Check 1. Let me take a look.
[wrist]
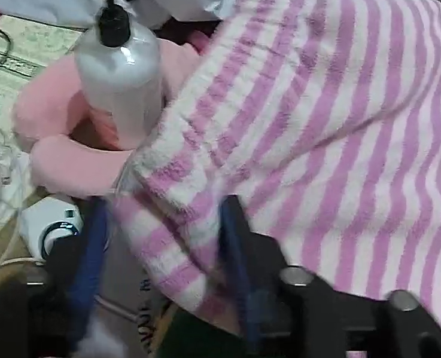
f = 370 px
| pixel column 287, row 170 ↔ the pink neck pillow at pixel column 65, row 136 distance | 10 inches. |
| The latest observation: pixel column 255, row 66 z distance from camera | 5 inches. |
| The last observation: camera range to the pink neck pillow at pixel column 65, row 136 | 13 inches. |
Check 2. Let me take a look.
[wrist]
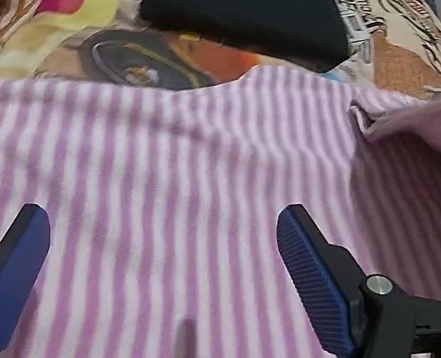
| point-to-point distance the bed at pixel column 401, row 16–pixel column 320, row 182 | 19 inches. |
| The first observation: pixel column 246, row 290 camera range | 3 inches. |
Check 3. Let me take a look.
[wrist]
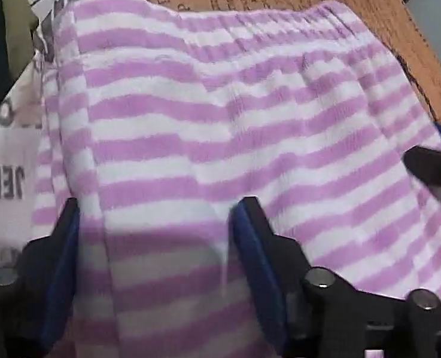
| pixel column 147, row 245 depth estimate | 4 inches. |
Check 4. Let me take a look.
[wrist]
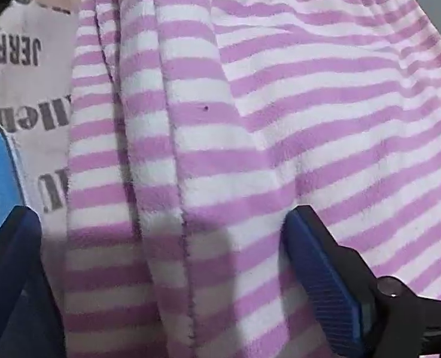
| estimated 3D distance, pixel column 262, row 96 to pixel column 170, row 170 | 2 inches. |
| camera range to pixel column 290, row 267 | 5 inches. |
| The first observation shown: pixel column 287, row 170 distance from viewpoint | 5 inches. |
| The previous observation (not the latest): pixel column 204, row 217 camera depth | 5 inches. |
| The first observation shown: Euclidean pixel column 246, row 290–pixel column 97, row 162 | 10 inches. |
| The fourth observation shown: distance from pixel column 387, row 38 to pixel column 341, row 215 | 5 inches. |
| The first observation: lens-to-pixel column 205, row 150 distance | 5 inches. |
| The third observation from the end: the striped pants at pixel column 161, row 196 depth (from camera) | 8 inches. |
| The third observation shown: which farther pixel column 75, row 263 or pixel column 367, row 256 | Pixel column 367, row 256. |
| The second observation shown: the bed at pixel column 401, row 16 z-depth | 22 inches. |
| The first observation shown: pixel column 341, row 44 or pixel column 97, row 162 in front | Pixel column 341, row 44. |
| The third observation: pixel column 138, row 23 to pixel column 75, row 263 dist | 4 inches. |
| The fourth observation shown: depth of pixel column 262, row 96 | 5 inches. |
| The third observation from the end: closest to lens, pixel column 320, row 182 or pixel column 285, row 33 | Pixel column 320, row 182. |
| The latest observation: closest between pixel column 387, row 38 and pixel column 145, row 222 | Pixel column 145, row 222. |
